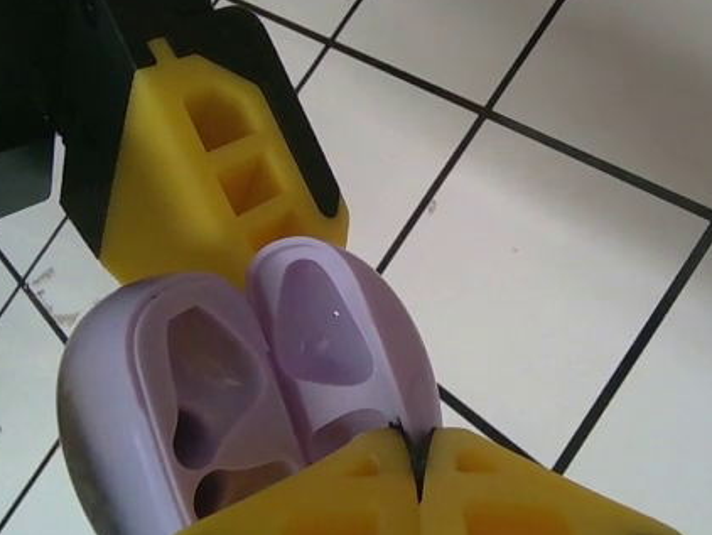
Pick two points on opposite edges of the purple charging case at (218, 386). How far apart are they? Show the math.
Real span: about 5.0 cm
Opposite edges: (66, 461), (397, 300)
Span in pixels = sqrt((397 - 66)^2 + (461 - 300)^2) = 368 px
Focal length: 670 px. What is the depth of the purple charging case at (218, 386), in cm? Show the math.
Distance from the camera = focal length * real span / span in pixels = 670 * 5.0 / 368 = 9.1 cm
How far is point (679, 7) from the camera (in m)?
0.248
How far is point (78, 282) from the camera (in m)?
0.352
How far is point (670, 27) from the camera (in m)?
0.247
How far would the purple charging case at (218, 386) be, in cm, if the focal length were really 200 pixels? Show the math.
Distance from the camera = focal length * real span / span in pixels = 200 * 5.0 / 368 = 2.7 cm
